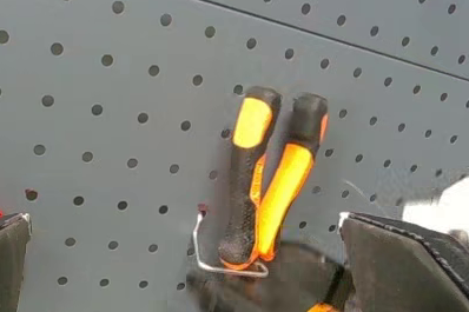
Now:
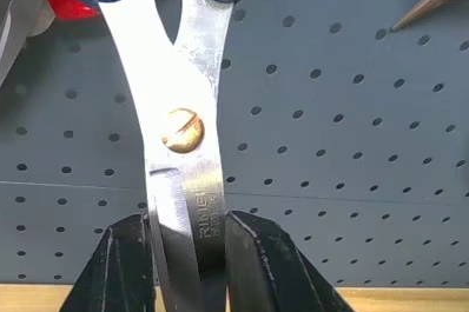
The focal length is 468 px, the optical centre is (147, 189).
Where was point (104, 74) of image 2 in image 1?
out of view
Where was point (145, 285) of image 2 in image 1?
on the gripper
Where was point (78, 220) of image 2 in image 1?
out of view
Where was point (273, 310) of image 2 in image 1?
on the gripper
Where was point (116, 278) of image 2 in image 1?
on the gripper
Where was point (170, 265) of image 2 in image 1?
on the gripper
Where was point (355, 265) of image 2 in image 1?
out of view
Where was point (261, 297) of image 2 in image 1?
on the gripper
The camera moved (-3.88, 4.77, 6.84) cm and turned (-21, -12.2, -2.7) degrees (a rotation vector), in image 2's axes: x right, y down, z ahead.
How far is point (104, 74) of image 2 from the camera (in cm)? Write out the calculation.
Match in image 1: out of view, so can't triangulate
Depth by eye ≈ 22.0 cm
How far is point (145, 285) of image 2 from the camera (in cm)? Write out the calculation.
Match in image 1: it moves with the camera, so can't triangulate
Depth by eye ≈ 7.4 cm
